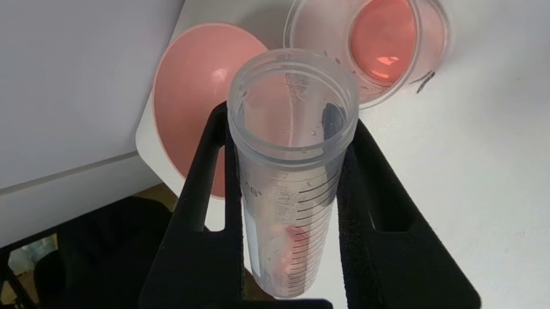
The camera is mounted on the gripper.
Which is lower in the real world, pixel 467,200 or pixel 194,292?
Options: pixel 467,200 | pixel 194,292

pixel 467,200

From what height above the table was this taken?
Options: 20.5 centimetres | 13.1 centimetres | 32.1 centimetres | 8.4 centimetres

32.1 centimetres

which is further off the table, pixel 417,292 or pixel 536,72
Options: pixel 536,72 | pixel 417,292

pixel 417,292

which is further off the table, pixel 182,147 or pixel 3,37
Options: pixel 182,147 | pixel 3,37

pixel 3,37

